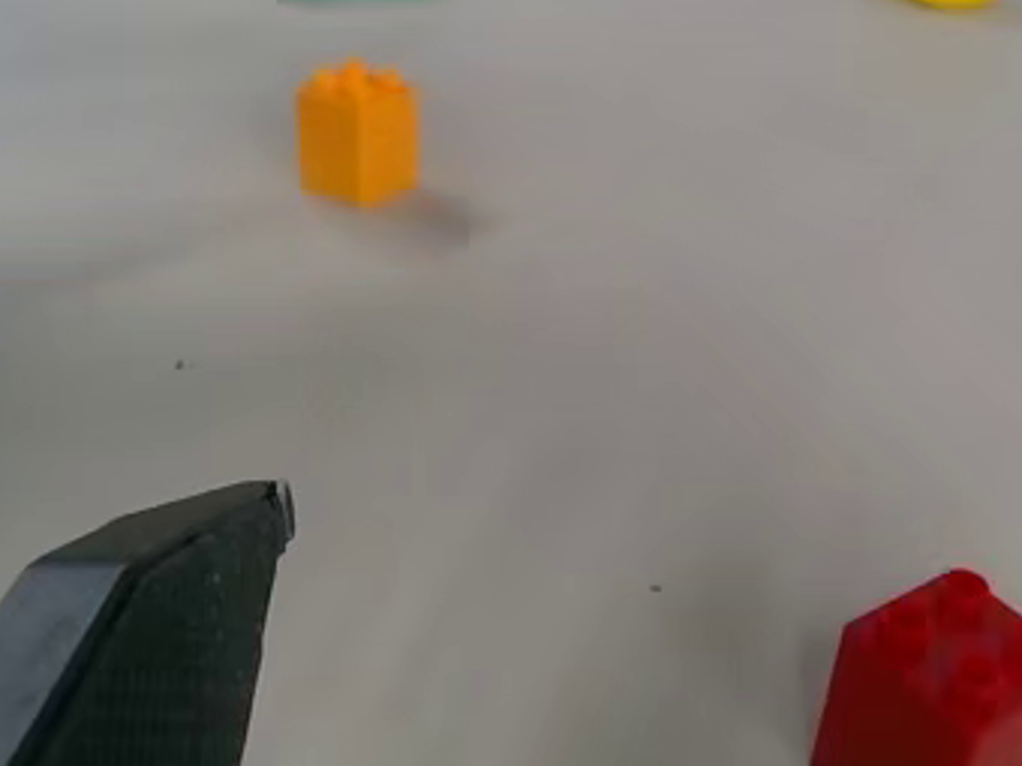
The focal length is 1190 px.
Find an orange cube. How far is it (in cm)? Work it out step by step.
Location: (362, 133)
Endpoints: (357, 61), (357, 205)
Apparent span = 205 - 61 = 144 px
Physical span ≈ 4.9 cm
Distance = focal length · physical span / apparent span = 1190 · 4.9 / 144 = 40.5 cm
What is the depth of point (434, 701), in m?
0.230
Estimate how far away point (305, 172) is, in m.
0.417
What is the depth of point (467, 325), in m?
0.353
